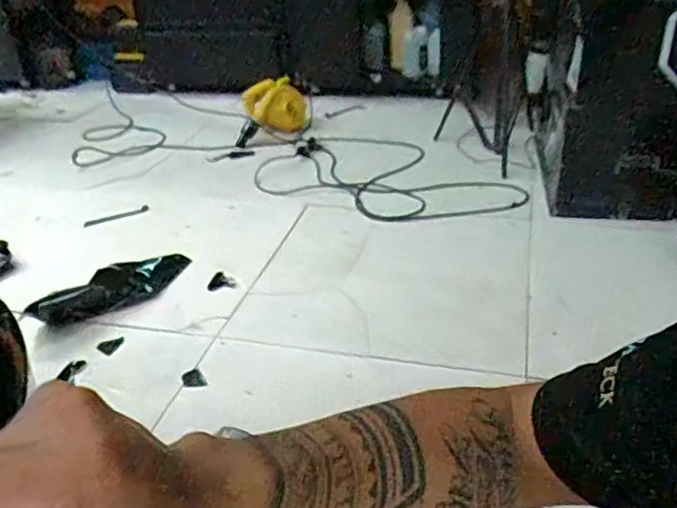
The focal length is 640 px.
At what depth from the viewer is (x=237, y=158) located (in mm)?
2102

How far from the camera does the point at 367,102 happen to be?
8.257 feet

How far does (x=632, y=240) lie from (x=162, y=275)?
1.127 m

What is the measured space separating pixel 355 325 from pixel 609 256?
652mm

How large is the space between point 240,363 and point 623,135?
41.95 inches

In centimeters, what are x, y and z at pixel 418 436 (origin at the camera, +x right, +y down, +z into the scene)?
(4.4, 9.9, 34.5)

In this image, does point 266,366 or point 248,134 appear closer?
point 266,366

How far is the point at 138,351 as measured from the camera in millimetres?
1237

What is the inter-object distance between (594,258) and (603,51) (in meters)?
0.498

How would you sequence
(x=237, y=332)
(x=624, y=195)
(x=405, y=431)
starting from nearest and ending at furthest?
1. (x=405, y=431)
2. (x=237, y=332)
3. (x=624, y=195)

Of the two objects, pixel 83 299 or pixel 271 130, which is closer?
pixel 83 299

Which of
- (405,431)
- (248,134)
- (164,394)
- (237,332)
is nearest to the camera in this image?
(405,431)

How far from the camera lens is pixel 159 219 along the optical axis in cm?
174.5

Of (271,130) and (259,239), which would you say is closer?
(259,239)

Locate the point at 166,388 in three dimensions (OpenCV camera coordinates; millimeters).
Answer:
(-311, 244, 1151)

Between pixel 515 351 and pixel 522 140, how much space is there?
1.125 m

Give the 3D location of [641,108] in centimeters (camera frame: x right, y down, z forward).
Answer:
(71.7, -34.5, 150.6)

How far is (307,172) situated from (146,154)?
1.965 ft

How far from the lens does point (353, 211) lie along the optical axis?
1.705m

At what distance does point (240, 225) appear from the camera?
174.0 cm

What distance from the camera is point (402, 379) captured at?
3.861ft

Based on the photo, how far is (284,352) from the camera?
1.213m

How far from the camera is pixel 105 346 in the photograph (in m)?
1.255
